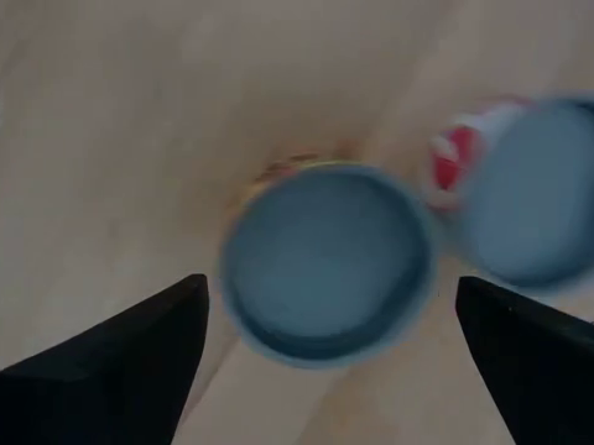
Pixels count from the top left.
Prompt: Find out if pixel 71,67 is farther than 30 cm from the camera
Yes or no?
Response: No.

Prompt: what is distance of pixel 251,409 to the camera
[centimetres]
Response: 17 cm.

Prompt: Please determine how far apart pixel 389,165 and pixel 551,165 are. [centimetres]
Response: 5 cm.

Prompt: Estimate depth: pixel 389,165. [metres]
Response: 0.15 m.

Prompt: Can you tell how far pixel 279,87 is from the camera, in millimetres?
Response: 134 mm.

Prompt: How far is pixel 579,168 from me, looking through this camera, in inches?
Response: 5 in.

